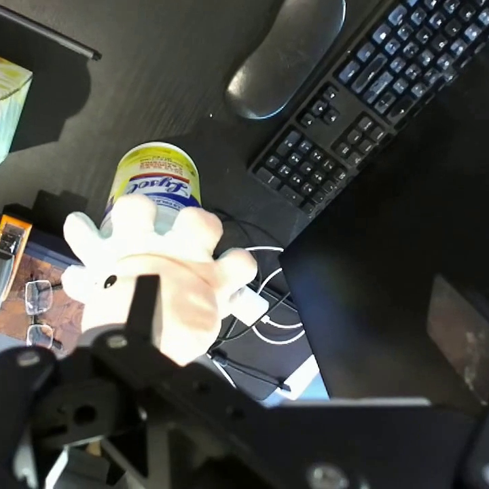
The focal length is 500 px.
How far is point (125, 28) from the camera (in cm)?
55.5
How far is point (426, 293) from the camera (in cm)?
40.2
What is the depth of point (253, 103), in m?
0.56
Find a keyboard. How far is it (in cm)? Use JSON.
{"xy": [378, 89], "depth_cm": 57.3}
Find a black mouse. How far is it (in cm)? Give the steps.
Pixel: (284, 62)
Edge pixels: (264, 39), (312, 71)
Apparent size = √((312 - 264)² + (71 - 39)²) = 58 px
True size ≈ 6.3 cm
Depth = focal length × true size / apparent size = 500 × 6.3 / 58 = 54.3 cm
